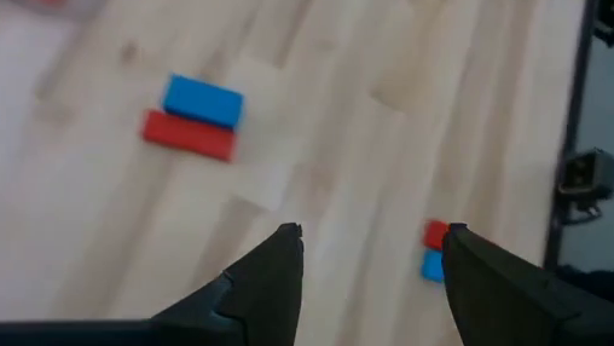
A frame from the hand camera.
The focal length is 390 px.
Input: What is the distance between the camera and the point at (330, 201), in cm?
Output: 36.0
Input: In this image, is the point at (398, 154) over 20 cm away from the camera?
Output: Yes
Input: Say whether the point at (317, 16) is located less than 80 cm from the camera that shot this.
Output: Yes
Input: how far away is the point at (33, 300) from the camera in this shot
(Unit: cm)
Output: 30.4
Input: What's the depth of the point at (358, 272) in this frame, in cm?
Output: 35.1
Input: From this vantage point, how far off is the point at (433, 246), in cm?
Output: 35.9
